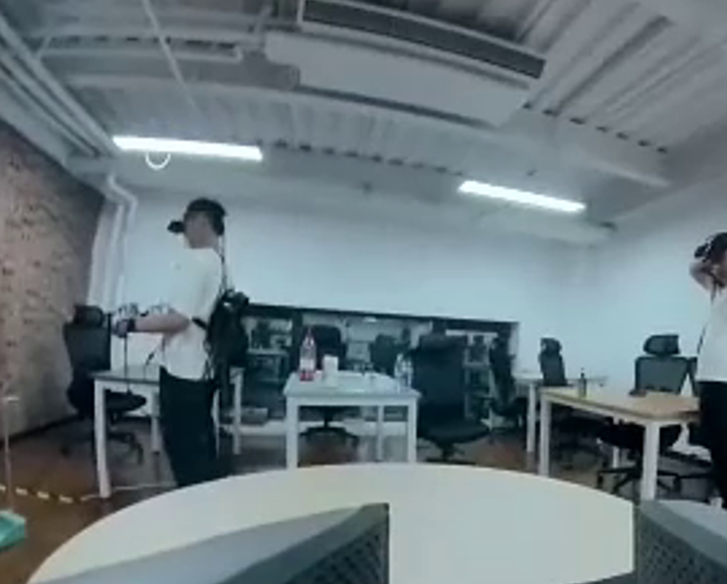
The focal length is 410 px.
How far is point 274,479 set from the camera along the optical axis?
91.2 centimetres

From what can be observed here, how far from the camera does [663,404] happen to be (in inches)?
71.08

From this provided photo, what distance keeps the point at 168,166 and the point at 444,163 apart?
8.897ft

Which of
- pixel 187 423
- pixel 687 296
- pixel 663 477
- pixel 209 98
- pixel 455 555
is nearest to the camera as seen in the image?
pixel 455 555

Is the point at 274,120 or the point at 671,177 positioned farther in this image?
the point at 274,120

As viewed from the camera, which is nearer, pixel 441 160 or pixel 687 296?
pixel 687 296

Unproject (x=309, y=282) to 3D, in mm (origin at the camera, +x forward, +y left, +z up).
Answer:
(4579, 580, 101)

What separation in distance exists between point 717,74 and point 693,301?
1945mm

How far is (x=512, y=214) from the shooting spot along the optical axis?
13.589ft

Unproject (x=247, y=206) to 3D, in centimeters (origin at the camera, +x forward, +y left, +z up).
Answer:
(452.7, 124.9, 89.0)

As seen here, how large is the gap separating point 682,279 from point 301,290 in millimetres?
3858

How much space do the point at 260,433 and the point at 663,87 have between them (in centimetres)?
470.4

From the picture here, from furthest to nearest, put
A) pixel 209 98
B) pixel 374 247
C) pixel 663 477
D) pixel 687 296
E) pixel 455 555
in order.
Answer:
pixel 374 247 → pixel 209 98 → pixel 687 296 → pixel 663 477 → pixel 455 555

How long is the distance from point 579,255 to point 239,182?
3.917 meters

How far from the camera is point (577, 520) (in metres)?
0.609

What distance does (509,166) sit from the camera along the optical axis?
3966mm

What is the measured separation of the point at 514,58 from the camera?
2.014 meters

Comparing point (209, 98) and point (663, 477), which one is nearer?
point (663, 477)

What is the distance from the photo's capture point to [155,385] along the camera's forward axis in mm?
2452

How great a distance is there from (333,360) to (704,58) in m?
3.036

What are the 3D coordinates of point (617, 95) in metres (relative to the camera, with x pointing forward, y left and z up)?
(2.461, -1.767, 1.521)

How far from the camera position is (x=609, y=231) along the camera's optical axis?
4043 millimetres

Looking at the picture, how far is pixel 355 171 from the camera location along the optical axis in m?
4.234
